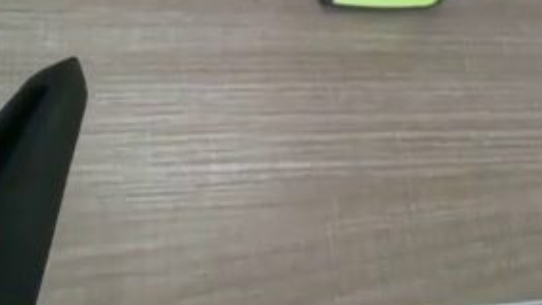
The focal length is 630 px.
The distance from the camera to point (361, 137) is 29 centimetres.
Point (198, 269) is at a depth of 26 centimetres.
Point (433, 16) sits 32 centimetres from the camera.
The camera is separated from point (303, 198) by 27 centimetres.
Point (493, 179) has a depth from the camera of 29 centimetres.
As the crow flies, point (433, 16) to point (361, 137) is 8 centimetres.
